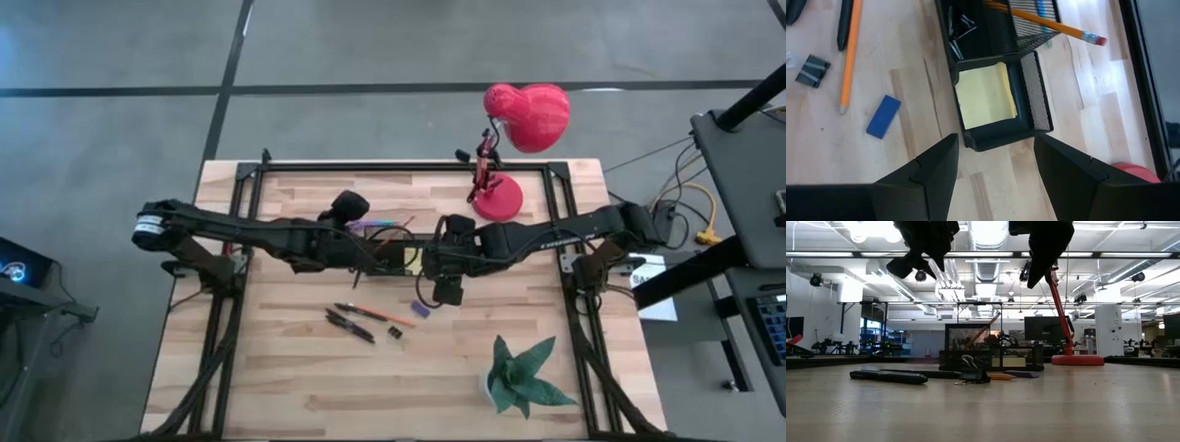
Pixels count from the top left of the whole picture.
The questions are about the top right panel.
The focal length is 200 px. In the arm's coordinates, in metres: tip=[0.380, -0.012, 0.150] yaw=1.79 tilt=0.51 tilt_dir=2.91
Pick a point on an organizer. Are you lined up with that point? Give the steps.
Organizer: pixel (996, 73)
Spot straight below the gripper: (961, 135)
Gap right in the picture ≈ 0.047 m
Gap up in the picture ≈ 0.085 m
Picture right, in the arm's axes = (cos(yaw), sin(yaw)) = (cos(1.79), sin(1.79)) = (-0.217, 0.976)
Picture up, in the arm's axes = (-sin(yaw), cos(yaw)) = (-0.976, -0.217)
Move = gap right * picture right + gap up * picture up = 0.047 * (-0.217, 0.976) + 0.085 * (-0.976, -0.217) = (-0.093, 0.027) m
Goal = tip + move = (0.380, -0.012) + (-0.093, 0.027) = (0.287, 0.015) m
Length of the move = sqrt((-0.093)^2 + 0.027^2) = 0.097 m
Lined up (within 0.02 m)? 0.097 >= 0.02, so no
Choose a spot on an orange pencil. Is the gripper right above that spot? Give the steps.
Orange pencil: pixel (1057, 27)
Spot straight below the gripper: (961, 135)
Gap right in the picture ≈ 0.069 m
Gap up in the picture ≈ 0.099 m
Picture right, in the arm's axes = (cos(yaw), sin(yaw)) = (cos(1.79), sin(1.79)) = (-0.217, 0.976)
Picture up, in the arm's axes = (-sin(yaw), cos(yaw)) = (-0.976, -0.217)
Move = gap right * picture right + gap up * picture up = 0.069 * (-0.217, 0.976) + 0.099 * (-0.976, -0.217) = (-0.112, 0.046) m
Goal = tip + move = (0.380, -0.012) + (-0.112, 0.046) = (0.268, 0.034) m
Length of the move = sqrt((-0.112)^2 + 0.046^2) = 0.121 m
Lined up (within 0.02 m)? 0.121 >= 0.02, so no
